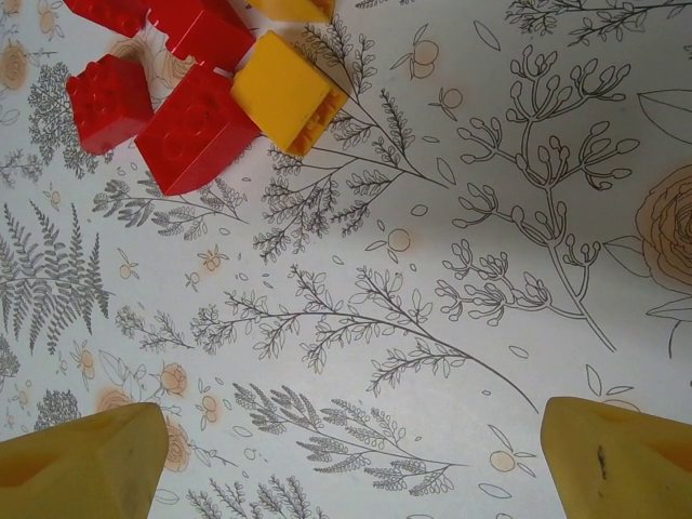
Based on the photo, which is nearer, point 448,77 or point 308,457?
point 448,77

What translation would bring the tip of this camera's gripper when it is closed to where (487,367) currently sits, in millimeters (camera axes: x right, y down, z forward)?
(49, 4, 60)

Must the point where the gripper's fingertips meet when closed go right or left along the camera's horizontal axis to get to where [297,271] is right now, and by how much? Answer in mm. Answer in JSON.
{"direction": "left", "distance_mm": 24}

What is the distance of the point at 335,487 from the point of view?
0.606 ft

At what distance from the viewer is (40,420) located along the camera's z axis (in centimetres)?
28.1

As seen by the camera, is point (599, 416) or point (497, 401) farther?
point (497, 401)

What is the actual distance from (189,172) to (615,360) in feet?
0.574

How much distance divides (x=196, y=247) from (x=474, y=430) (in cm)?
15.0

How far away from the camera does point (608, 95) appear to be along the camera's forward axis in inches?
5.16

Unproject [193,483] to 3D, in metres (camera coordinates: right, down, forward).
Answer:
(-0.083, 0.120, 0.223)

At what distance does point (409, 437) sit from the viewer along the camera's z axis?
0.552 feet

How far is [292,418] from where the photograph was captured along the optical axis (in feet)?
0.630

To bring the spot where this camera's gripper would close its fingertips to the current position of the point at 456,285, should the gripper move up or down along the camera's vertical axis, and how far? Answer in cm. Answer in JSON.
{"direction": "up", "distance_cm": 2.6}

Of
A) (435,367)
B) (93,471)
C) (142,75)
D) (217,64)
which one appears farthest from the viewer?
(142,75)

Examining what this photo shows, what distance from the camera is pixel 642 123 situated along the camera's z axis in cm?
12.8

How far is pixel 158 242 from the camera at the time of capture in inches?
8.66

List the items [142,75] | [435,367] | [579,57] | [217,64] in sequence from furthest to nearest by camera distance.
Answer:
1. [142,75]
2. [217,64]
3. [435,367]
4. [579,57]

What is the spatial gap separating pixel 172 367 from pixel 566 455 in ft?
0.641

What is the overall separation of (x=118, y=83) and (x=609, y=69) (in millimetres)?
204

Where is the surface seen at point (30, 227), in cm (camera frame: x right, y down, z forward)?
(-20.5, -2.0, 26.9)

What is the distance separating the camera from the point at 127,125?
208 mm

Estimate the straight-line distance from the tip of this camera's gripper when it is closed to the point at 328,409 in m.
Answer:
0.095

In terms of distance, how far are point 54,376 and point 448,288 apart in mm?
262

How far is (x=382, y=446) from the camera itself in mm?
173

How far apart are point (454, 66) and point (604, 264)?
0.085 meters

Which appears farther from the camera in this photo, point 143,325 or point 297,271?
point 143,325

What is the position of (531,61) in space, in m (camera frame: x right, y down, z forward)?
(0.061, -0.066, 0.139)
